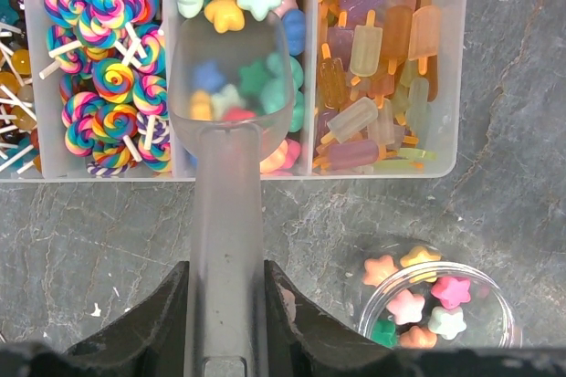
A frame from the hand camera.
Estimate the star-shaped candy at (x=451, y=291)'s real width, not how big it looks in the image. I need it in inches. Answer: Approximately 1 inch.
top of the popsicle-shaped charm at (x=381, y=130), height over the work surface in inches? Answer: Approximately 1 inch.
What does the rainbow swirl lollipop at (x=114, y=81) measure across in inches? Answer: Approximately 1 inch.
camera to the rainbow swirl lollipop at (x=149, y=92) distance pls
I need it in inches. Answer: Approximately 9 inches.
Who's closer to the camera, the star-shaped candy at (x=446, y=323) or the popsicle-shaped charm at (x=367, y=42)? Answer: The popsicle-shaped charm.
